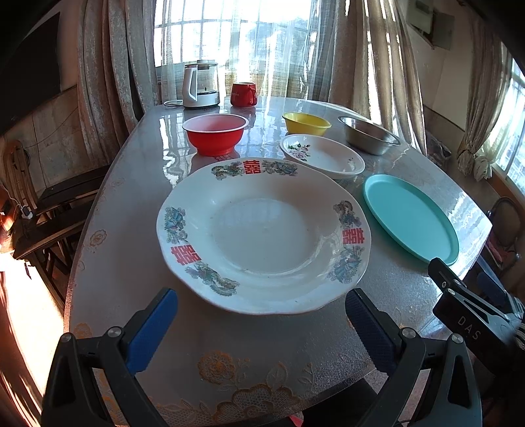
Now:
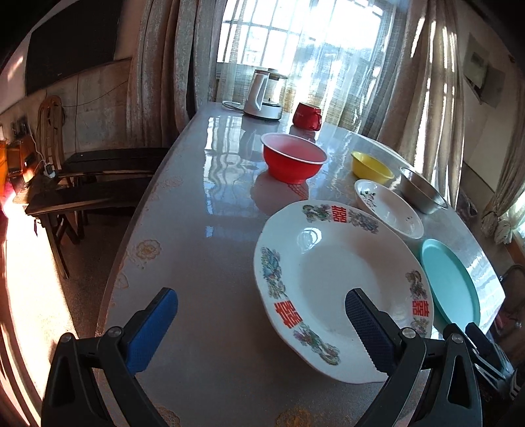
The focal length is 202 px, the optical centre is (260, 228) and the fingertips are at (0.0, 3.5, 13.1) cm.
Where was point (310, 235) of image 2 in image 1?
[223, 191]
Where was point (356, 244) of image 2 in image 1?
[274, 190]
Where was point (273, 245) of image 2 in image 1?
[179, 204]
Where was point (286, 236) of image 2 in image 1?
[195, 196]
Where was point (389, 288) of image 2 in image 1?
[315, 224]
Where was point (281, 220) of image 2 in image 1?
[189, 183]
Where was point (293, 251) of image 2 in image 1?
[204, 207]
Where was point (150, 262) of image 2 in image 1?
[99, 247]
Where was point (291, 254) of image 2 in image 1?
[202, 210]
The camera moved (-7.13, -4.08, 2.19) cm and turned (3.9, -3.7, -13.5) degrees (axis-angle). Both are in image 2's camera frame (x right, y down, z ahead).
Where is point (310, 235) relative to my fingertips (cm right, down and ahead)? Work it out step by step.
Match in image 1: (223, 191)
Lens distortion: small
Without the rotation = (223, 191) rotated by (-3.9, 3.7, 13.5) degrees = (244, 199)
Disparity in x = 244 - 310 = -66 px
Pixels from centre = 244 - 260 = -16 px
Depth = (focal length · move right - pixels from centre · move ahead) / disparity = (202 · (-7.13) - (-16) · 2.19) / (-66) = (-1440.26 - (-35.04)) / (-66) = -1405.22 / (-66) = 21.3 cm
Right of the camera ≈ 5.4 cm
Down from the camera ≈ 0.7 cm
From the fingertips = (right, down, depth) - fingertips = (5.4, 0.7, 21.3) - (0.0, 3.5, 13.1) = (5.4, -2.8, 8.2) cm
Is that point where the fingertips would close? no
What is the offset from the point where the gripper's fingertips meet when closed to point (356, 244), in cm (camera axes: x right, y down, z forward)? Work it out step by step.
Match in image 1: (274, 190)
Lens distortion: too large to triangulate
Depth ≈ 21.6 cm
Right of the camera ≈ 11.2 cm
Down from the camera ≈ 1.8 cm
From the fingertips = (right, down, depth) - fingertips = (11.2, 1.8, 21.6) - (0.0, 3.5, 13.1) = (11.2, -1.7, 8.5) cm
Is that point where the fingertips would close? no
